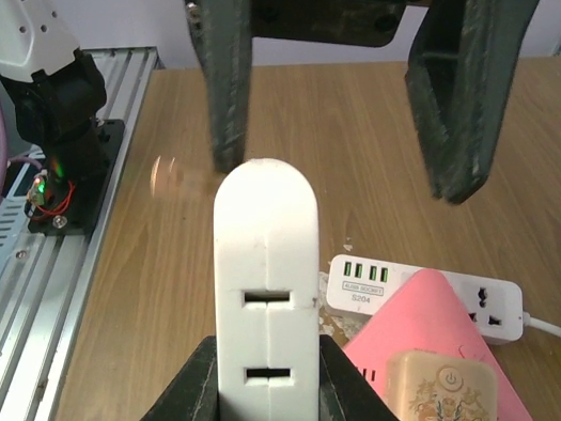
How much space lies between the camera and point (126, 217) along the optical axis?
1.505 ft

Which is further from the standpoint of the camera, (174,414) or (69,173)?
(69,173)

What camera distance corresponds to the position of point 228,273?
0.065 m

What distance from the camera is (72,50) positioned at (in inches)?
15.45

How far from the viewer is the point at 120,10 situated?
670 mm

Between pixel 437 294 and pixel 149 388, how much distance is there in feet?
0.788

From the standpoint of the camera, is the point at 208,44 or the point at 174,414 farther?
the point at 208,44

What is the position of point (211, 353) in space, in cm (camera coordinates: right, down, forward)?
(-1.4, 2.9, 8.3)

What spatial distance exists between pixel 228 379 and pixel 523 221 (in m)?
0.475

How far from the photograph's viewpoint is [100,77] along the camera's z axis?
42.9 cm

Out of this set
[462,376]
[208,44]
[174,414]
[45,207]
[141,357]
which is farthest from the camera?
[45,207]

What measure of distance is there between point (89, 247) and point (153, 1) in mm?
439

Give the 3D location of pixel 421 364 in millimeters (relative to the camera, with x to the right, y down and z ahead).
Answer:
(84, 92, 250)

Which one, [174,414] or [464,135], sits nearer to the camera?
[174,414]

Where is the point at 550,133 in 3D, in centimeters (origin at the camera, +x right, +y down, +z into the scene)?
(36.0, -10.3, 56.5)

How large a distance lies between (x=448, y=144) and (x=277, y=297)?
0.194 feet

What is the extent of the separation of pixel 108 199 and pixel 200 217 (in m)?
0.113

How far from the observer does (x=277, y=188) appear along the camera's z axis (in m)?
0.066

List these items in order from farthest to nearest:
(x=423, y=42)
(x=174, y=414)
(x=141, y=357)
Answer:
1. (x=141, y=357)
2. (x=423, y=42)
3. (x=174, y=414)

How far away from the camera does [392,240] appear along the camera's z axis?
1.438 feet

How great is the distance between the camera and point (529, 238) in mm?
440

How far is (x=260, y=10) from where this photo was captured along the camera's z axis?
0.461ft

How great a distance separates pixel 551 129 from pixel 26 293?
26.05 inches
